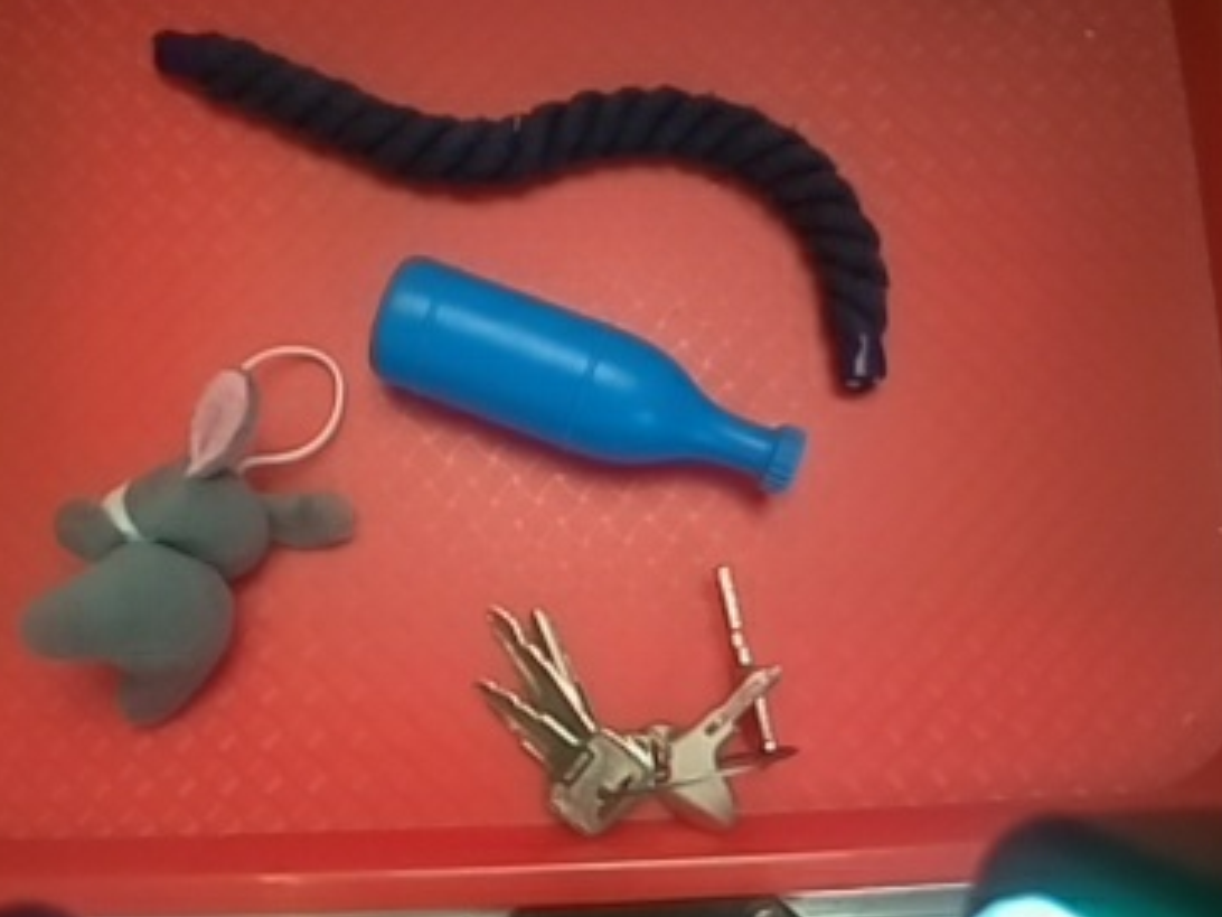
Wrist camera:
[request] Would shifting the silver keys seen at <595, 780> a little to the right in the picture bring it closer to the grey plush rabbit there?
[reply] no
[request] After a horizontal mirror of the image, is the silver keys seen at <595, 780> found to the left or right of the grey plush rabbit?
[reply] left
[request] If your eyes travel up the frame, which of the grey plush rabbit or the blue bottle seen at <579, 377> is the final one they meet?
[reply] the blue bottle
